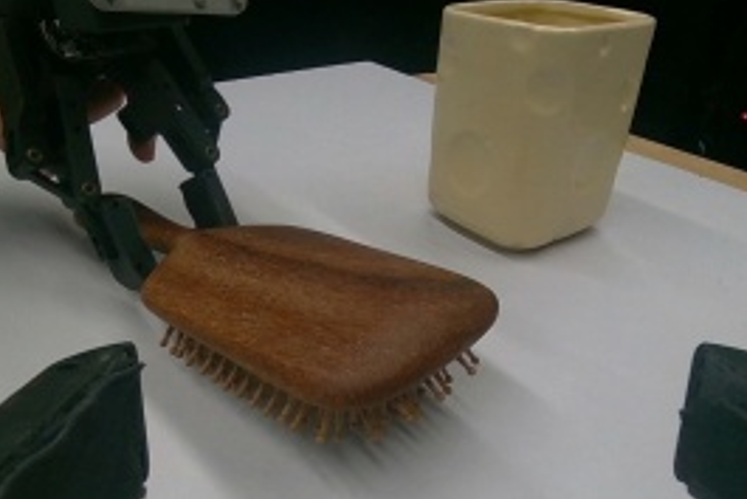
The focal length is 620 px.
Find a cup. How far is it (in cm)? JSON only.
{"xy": [542, 54], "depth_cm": 26.3}
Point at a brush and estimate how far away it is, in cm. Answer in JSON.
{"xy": [325, 325], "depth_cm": 18.3}
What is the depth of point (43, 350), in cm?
25.0
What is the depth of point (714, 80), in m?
1.68
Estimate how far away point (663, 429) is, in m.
0.22
